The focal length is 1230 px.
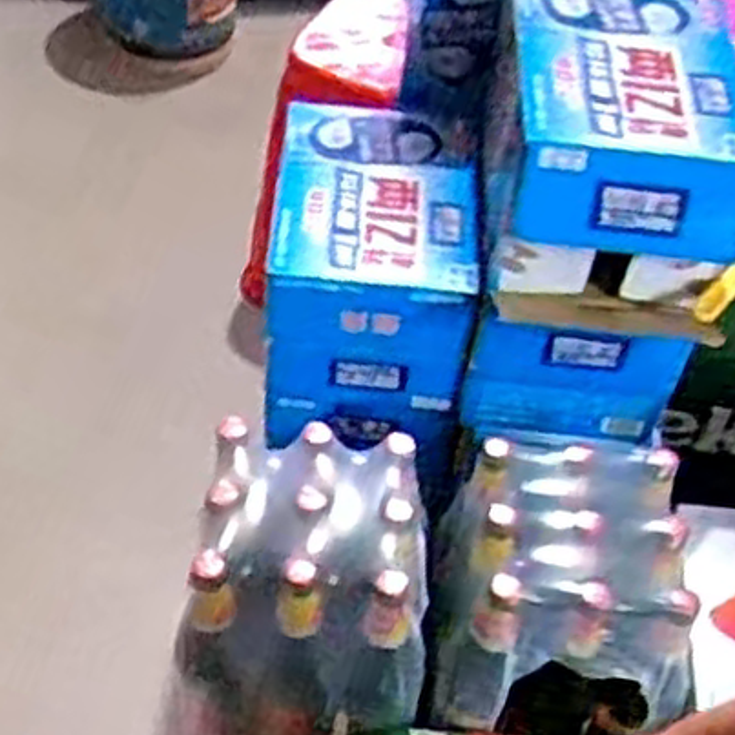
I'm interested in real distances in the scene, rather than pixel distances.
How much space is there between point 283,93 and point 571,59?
0.832 meters

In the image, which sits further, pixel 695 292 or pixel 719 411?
pixel 719 411

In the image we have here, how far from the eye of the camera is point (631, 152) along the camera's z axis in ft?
3.460

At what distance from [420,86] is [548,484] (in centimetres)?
52.1

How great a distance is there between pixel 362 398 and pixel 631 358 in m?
0.282

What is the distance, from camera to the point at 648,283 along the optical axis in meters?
1.142

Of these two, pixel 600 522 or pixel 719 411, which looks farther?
pixel 719 411

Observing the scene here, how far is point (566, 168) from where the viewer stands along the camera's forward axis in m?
1.050

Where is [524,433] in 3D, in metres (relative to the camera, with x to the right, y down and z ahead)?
(0.161, 0.068, 1.263)

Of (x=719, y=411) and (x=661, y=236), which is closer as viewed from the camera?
(x=661, y=236)

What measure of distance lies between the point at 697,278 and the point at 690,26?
0.831ft

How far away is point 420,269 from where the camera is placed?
1.197 m

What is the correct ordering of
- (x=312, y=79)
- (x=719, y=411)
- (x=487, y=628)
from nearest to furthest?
(x=487, y=628), (x=719, y=411), (x=312, y=79)

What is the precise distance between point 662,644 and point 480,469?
0.714 feet

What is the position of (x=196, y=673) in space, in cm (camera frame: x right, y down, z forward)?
(-14.9, 26.6, 104.9)

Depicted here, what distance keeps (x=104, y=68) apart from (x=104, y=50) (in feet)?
0.122

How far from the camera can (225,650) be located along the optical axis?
40.82 inches

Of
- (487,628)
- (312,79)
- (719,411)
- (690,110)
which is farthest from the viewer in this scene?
(312,79)

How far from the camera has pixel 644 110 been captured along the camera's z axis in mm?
1100

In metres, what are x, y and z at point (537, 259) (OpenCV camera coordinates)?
(0.155, -0.098, 1.141)

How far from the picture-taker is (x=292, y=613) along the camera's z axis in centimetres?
99.0

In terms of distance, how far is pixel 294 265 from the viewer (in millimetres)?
1173

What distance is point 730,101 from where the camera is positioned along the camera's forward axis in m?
1.121
